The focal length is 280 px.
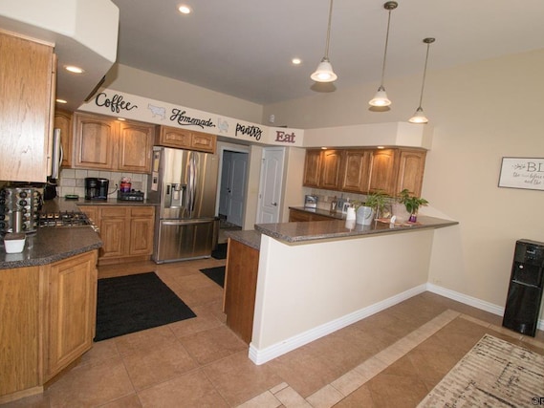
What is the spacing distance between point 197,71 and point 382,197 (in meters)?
3.82

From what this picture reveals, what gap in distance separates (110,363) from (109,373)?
120 millimetres

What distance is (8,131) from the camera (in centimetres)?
170

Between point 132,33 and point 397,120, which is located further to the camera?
point 397,120

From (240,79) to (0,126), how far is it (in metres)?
4.12

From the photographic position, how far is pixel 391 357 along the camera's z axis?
268 cm

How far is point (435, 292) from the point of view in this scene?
4.44 meters

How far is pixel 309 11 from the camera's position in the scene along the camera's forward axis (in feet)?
9.80

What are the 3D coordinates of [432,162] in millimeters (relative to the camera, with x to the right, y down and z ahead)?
(2445, -627, 4393)

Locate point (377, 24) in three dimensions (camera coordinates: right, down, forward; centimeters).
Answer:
(115, -197, 314)

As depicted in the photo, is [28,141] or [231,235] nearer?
[28,141]

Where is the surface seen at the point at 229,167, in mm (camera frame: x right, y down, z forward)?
(-1290, -1108, 8637)

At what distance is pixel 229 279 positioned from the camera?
9.59ft

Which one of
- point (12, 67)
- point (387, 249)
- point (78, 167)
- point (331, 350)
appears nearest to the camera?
point (12, 67)

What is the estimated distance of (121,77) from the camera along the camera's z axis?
5.01m

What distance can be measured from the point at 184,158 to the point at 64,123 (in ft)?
5.55

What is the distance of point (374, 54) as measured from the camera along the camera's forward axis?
12.8 feet

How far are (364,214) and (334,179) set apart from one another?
2.30 m

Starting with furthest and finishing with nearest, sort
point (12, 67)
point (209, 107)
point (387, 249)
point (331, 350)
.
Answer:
point (209, 107) > point (387, 249) > point (331, 350) > point (12, 67)

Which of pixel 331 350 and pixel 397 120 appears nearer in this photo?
pixel 331 350

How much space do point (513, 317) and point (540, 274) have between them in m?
0.60

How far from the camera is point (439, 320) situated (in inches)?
139

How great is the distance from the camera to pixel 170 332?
2.77m
